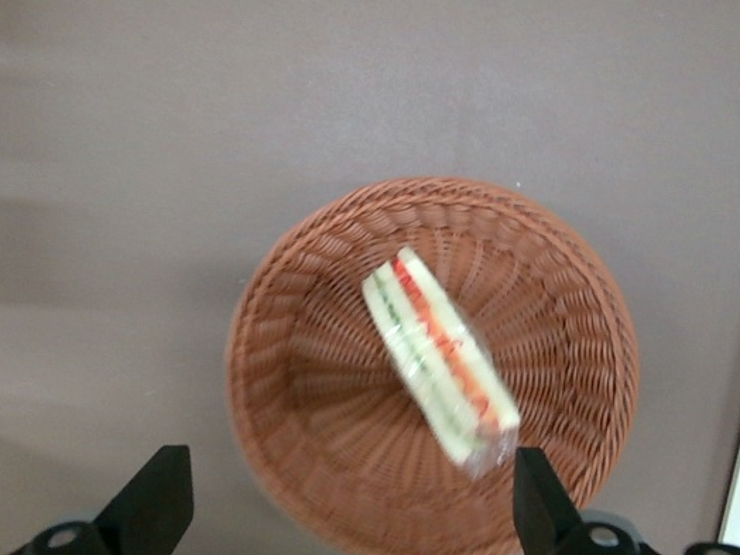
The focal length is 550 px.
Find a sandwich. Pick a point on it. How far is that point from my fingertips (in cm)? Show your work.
Where the fingertips would meet: at (357, 455), depth: about 16.3 cm
Sandwich: at (439, 360), depth: about 34.3 cm
Ahead = object depth - fingertip depth = 34.3 - 16.3 = 18.0 cm
Right of the fingertips: about 3.8 cm
Down from the fingertips: about -0.2 cm
Distance = sqrt(ahead^2 + right^2 + down^2) = sqrt(18.0^2 + 3.8^2 + (-0.2)^2) = 18.4 cm
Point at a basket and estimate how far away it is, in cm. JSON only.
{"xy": [304, 357], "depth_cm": 43.3}
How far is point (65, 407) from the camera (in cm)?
45.8
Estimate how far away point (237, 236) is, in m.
0.433
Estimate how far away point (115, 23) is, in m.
0.410
